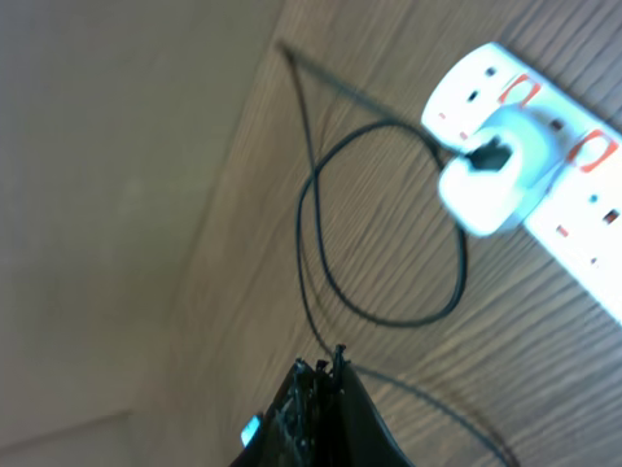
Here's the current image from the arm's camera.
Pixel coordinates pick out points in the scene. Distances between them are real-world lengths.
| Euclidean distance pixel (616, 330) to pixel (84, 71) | 20 inches |
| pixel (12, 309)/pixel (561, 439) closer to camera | Pixel (561, 439) |
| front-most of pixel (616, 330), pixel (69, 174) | Pixel (616, 330) |
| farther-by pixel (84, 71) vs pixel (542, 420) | 7 inches |
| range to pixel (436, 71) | 13 inches |
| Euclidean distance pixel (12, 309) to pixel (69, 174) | 12 inches |
